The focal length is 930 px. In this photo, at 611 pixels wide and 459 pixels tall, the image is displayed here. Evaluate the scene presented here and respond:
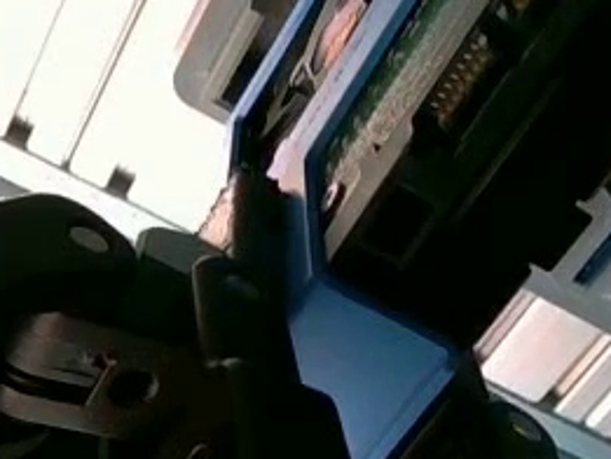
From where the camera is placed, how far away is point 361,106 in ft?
0.502

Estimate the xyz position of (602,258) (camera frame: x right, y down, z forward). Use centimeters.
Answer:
(10.3, 1.1, 32.6)

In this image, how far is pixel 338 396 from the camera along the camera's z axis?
0.130m

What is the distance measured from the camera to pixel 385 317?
0.406 feet

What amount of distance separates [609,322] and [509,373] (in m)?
0.045

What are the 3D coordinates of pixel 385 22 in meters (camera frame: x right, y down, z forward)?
(0.013, -0.033, 0.154)

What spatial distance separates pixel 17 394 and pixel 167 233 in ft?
0.110

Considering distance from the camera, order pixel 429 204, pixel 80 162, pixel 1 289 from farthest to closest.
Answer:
pixel 80 162 > pixel 429 204 > pixel 1 289

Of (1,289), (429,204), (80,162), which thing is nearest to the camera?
(1,289)

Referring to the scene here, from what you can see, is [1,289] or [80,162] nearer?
[1,289]

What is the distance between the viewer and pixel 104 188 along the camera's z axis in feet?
1.133

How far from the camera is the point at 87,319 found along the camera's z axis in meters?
0.103

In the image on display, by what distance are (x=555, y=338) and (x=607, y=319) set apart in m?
0.022

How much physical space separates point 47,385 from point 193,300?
0.067 feet

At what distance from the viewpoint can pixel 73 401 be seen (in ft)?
0.345

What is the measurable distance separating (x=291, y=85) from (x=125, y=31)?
11.5cm

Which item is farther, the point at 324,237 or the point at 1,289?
the point at 324,237

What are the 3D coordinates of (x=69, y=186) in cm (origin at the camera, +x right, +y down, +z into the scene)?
(-8.7, -1.6, 34.3)

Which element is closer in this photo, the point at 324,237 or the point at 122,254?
the point at 122,254

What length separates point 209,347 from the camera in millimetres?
100

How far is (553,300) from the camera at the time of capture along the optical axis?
1.180ft

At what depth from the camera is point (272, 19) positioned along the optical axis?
12.27 inches

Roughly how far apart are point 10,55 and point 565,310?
0.224 meters
